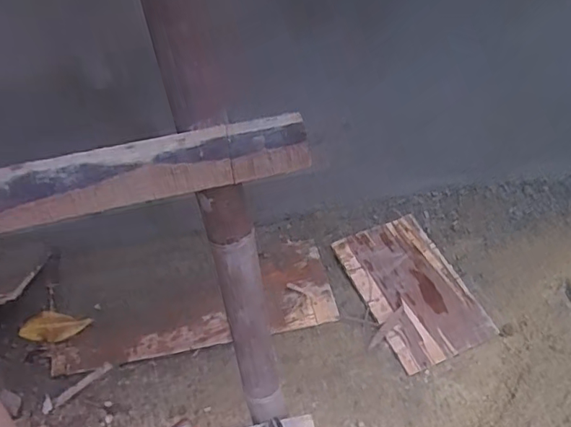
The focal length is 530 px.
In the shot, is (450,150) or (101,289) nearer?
(101,289)

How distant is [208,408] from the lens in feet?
4.353

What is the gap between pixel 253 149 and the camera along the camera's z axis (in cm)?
55.6

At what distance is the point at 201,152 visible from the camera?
0.546m

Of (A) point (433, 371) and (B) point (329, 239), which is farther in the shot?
(B) point (329, 239)

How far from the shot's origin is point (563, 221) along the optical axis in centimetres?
169.4

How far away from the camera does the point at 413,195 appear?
1.722 m

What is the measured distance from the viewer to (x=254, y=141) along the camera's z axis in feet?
1.816

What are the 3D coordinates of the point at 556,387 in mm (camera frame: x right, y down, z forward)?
(646, 416, 1249)

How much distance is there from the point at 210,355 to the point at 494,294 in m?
0.832

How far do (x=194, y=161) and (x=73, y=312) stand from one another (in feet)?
3.872

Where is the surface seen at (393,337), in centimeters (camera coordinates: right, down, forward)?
(29.1, 33.7, 142.2)

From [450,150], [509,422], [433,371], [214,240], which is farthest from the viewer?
[450,150]

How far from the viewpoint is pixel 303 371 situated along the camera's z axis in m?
1.396

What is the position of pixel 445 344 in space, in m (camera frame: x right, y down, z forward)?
(0.432, 0.353, 1.412)

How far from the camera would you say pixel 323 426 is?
1301 mm

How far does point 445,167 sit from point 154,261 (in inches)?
38.50

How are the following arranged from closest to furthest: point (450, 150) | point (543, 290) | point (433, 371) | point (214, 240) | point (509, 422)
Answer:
point (214, 240) → point (509, 422) → point (433, 371) → point (543, 290) → point (450, 150)

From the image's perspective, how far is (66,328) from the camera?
1428mm

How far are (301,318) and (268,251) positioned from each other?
23.7 centimetres

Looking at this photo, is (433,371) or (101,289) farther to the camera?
(101,289)

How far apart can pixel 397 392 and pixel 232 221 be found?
0.905 metres

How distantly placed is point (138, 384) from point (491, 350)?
0.933 metres
